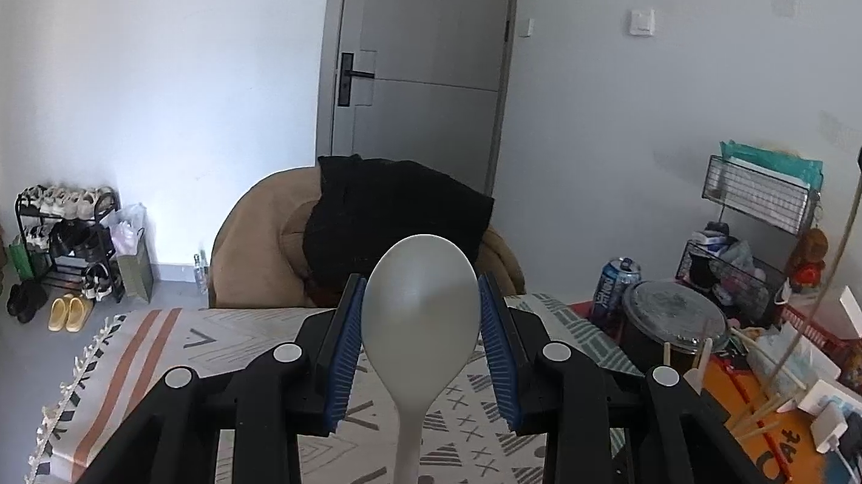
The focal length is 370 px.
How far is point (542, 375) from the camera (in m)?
0.072
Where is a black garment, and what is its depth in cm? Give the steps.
Pixel: (374, 204)
Opposite edges: (309, 220), (481, 239)
Size in pixels = sqrt((481 - 309)**2 + (239 - 220)**2) = 173 px
True size ~ 27.5 cm
Distance from the camera = focal length * true size / size in pixels = 370 * 27.5 / 173 = 58.8 cm
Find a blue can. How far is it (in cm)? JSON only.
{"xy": [620, 273], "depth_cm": 47.3}
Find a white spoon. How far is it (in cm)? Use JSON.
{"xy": [421, 300], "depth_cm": 11.7}
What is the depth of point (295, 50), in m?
1.446
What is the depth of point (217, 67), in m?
1.370
